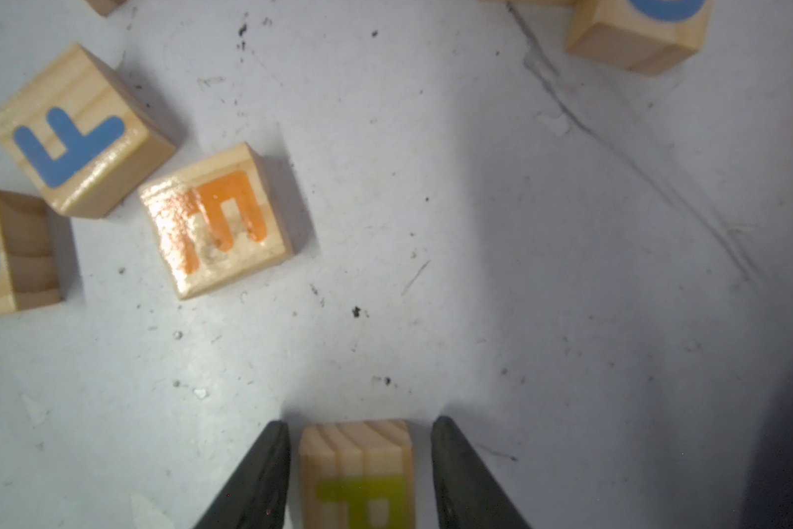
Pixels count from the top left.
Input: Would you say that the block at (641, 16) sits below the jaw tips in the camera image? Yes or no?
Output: No.
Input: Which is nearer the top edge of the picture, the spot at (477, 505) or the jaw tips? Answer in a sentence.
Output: The jaw tips are closer to the top edge than the spot at (477, 505).
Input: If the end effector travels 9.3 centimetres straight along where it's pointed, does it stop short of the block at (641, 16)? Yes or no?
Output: no
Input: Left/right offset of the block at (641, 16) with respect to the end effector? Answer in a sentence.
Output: Taken left-right from the claw, the block at (641, 16) is located 7.5 centimetres right.
